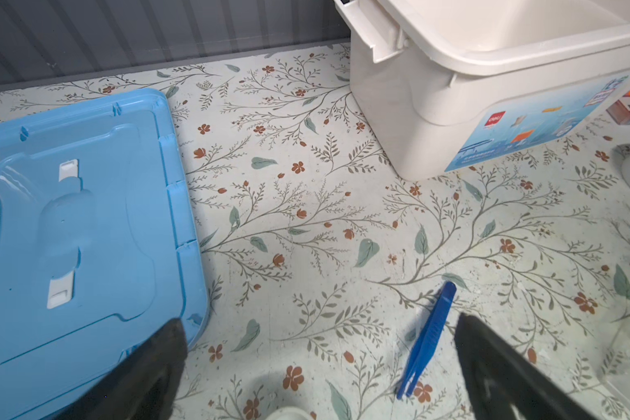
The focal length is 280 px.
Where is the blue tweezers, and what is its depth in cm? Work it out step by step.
Location: (428, 339)
Edges: (399, 399), (455, 285)
Span in pixels = sqrt((455 - 399)**2 + (399 - 285)**2) = 127 px
Physical span ~ 10.4 cm
Distance from the camera = focal length * physical span / span in pixels = 280 * 10.4 / 127 = 22.9 cm
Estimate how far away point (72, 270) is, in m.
0.261
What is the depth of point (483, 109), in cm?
23.7
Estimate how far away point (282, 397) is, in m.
0.218
